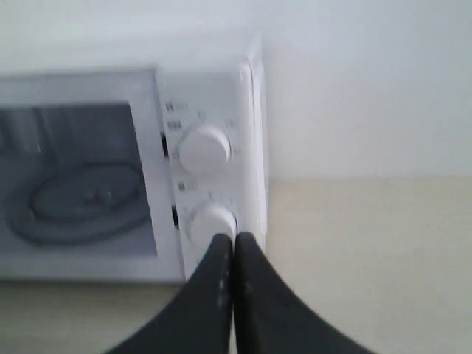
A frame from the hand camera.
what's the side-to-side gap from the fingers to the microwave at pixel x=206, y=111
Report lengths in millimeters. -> About 22 millimeters to the left.
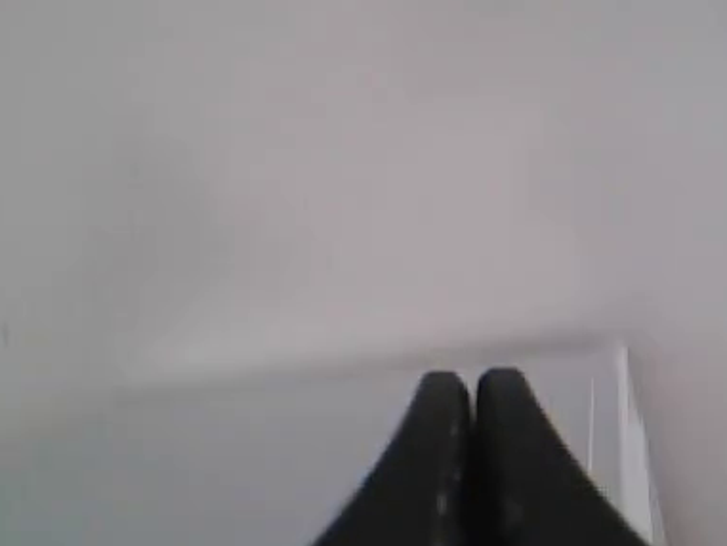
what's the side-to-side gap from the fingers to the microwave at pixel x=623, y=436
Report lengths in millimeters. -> About 82 millimeters to the right.
